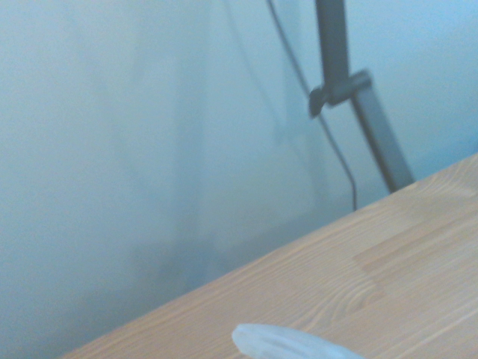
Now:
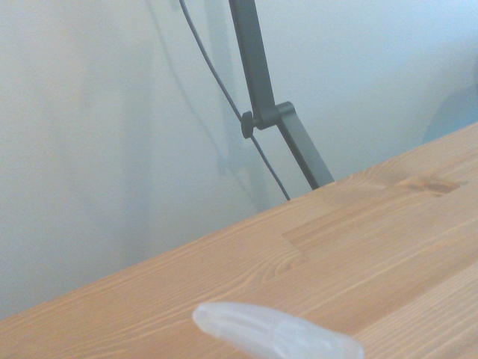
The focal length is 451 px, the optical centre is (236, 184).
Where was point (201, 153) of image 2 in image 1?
[256, 121]
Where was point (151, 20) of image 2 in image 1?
out of view
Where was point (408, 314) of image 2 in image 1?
out of view
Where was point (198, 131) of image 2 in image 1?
[254, 97]
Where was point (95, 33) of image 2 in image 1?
out of view
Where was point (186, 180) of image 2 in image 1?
[239, 150]
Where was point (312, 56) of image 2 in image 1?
out of view
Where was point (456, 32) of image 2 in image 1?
out of view
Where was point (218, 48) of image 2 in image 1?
out of view
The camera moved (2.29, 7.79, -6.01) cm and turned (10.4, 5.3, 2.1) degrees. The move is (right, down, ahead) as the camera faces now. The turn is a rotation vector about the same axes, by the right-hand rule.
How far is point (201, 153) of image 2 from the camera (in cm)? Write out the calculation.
In image 1: (256, 121)
Lens distortion: small
Corrected for the turn = (256, 121) rotated by (-10.4, -5.3, -2.1) degrees = (213, 203)
Parallax in y = 203 - 153 = 50 px
Pixels from centre = 203 - 184 = 19 px
Depth = (focal length * move down - pixels from centre * move ahead) / parallax = (451 * 7.79 - 19 * (-6.01)) / 50 = (3513.29 - (-114.19)) / 50 = 3627.48 / 50 = 72.5 cm
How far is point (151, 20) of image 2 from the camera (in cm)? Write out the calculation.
In image 1: out of view, so can't triangulate
Estimated depth ~ 62.2 cm
